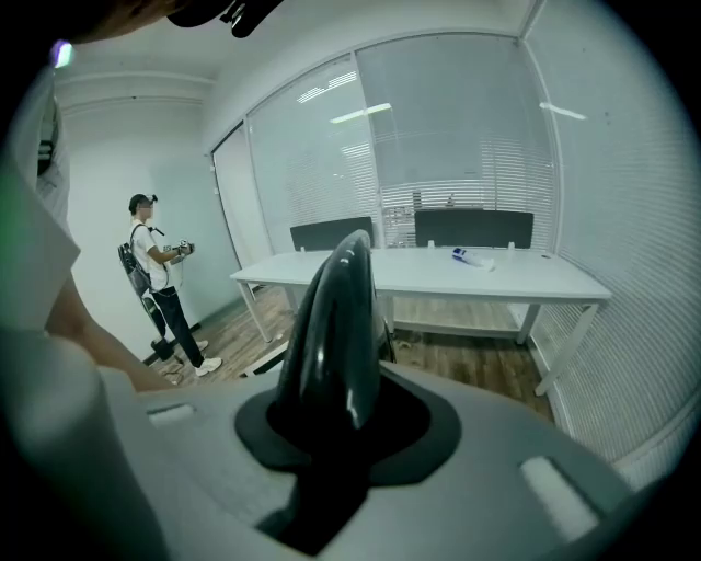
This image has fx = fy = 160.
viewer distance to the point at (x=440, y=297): 58.4cm.
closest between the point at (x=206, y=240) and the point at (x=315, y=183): The point at (x=315, y=183).
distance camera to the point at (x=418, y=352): 117.4cm.
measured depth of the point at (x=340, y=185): 115.0cm.
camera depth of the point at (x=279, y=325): 177.0cm.
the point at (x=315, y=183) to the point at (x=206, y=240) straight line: 193.0cm.
